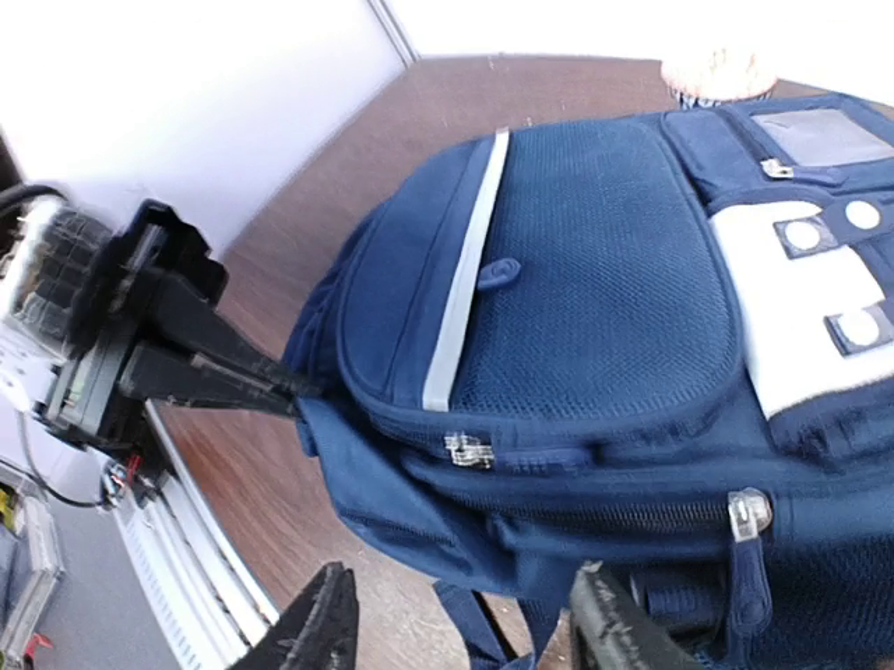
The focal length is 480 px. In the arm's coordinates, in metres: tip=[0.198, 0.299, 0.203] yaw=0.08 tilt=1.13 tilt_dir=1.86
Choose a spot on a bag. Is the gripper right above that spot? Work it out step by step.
Bag: at (587, 279)
Spot straight below the gripper: (554, 608)
Gap right in the image ≈ 0.037 m
Gap up in the image ≈ 0.115 m
Image right, in the arm's axes = (cos(yaw), sin(yaw)) = (cos(0.08), sin(0.08)) = (0.997, 0.080)
Image up, in the arm's axes = (-sin(yaw), cos(yaw)) = (-0.080, 0.997)
Move = gap right * image right + gap up * image up = 0.037 * (0.997, 0.080) + 0.115 * (-0.080, 0.997) = (0.028, 0.118) m
Goal = tip + move = (0.198, 0.299) + (0.028, 0.118) = (0.226, 0.417) m
Distance to move = sqrt(0.028^2 + 0.118^2) = 0.121 m
Lined up (within 0.02 m)? 0.121 >= 0.02, so no
